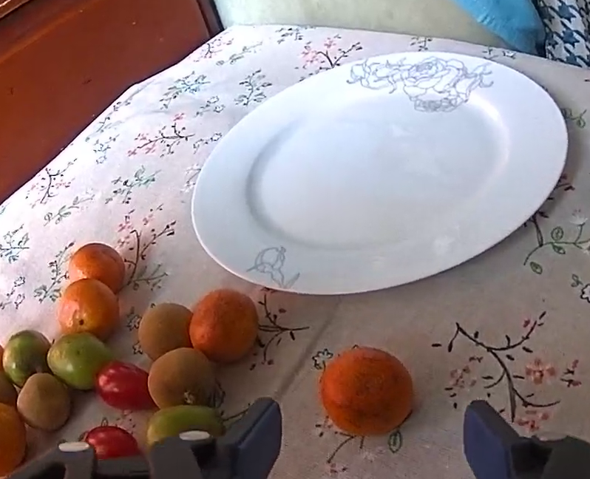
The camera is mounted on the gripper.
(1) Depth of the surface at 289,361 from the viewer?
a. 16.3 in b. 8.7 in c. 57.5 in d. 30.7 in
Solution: b. 8.7 in
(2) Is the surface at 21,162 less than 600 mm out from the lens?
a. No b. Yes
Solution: b. Yes
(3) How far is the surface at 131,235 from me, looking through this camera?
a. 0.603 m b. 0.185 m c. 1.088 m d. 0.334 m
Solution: d. 0.334 m
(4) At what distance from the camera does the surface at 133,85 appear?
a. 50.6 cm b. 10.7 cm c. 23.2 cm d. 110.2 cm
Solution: a. 50.6 cm
